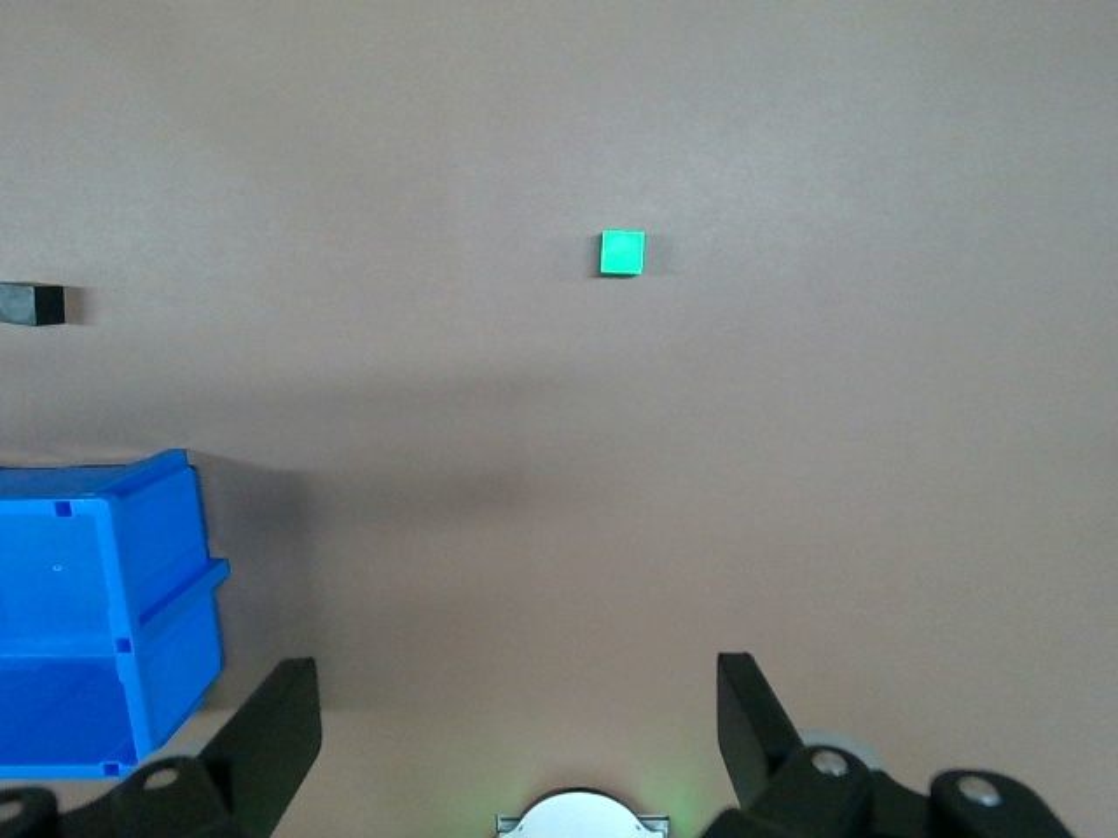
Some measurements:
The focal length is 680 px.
When the black cube at (32, 306) and the green cube at (624, 254) are slid together sideways, which edge of the green cube at (624, 254) makes contact, right or left?
=> left
If crop_x is updated from the green cube at (624, 254)'s center x to the black cube at (32, 306)'s center x, does the crop move toward the left or right?
=> left
